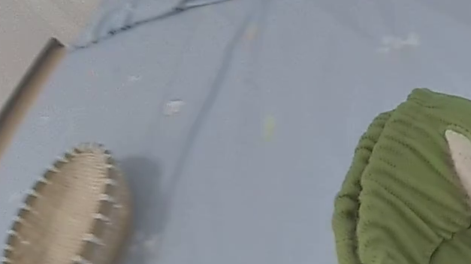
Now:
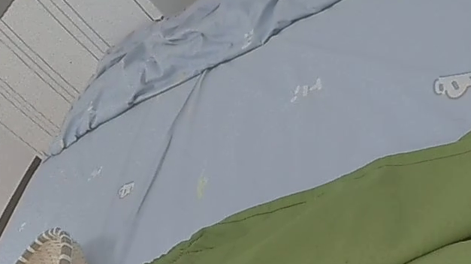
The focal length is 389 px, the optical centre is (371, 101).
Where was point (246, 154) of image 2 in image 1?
[325, 100]
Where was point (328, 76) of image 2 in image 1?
[425, 33]
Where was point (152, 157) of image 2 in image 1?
[205, 76]
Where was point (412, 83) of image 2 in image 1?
out of view
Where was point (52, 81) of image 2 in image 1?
out of view
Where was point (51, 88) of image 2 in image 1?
out of view
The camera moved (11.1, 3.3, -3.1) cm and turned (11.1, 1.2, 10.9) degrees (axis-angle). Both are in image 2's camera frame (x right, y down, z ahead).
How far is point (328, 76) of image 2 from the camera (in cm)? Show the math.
Match in image 1: (425, 33)
Lens distortion: small
Corrected for the turn = (425, 33) rotated by (-11.1, -1.2, -10.9) degrees = (409, 101)
Parallax in x = 409 - 328 = 81 px
Pixels from centre = 409 - 371 = 38 px
Depth = (focal length × move right - pixels from centre × move ahead) / parallax = (389 × 11.1 - 38 × (-3.1)) / 81 = (4317.9 - (-117.8)) / 81 = 4435.7 / 81 = 54.8 cm
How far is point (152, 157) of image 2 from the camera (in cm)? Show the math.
Match in image 1: (205, 76)
Lens distortion: too large to triangulate
Estimated depth ≈ 65.3 cm
